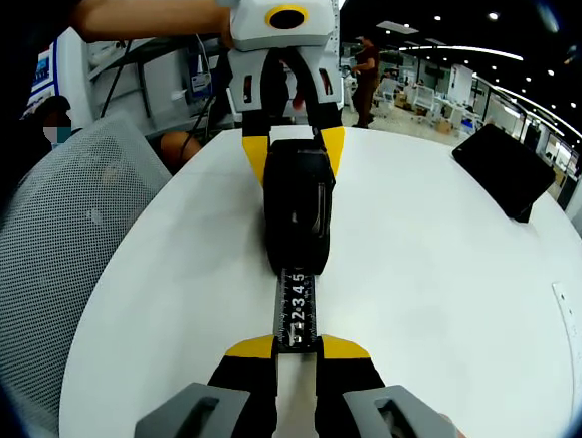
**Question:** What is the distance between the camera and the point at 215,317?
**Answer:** 0.136 m.

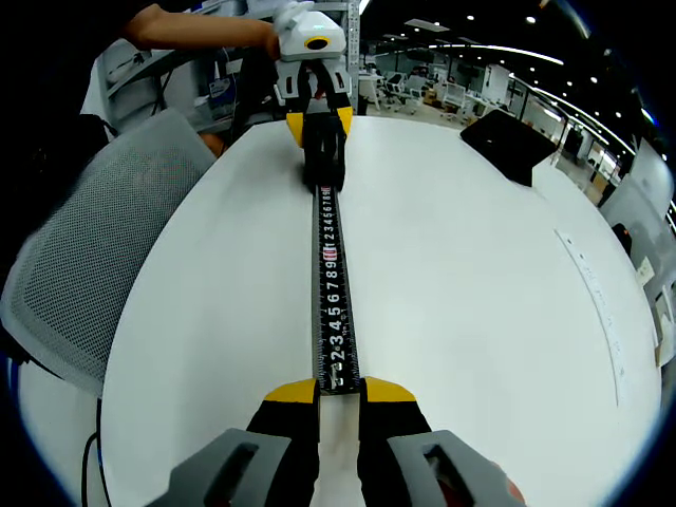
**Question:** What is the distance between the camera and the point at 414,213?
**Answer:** 0.228 m.

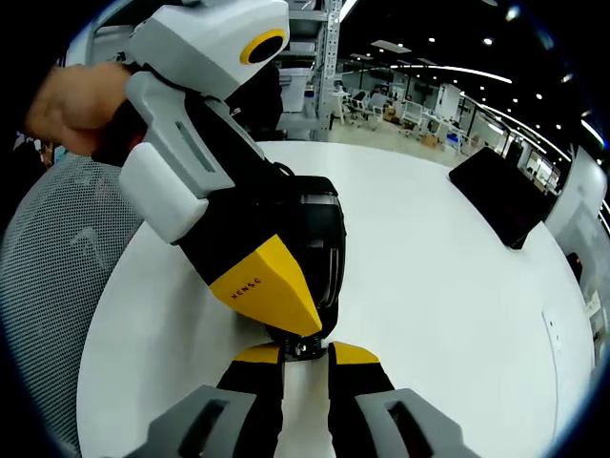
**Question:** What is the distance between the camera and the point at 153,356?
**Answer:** 0.102 m.

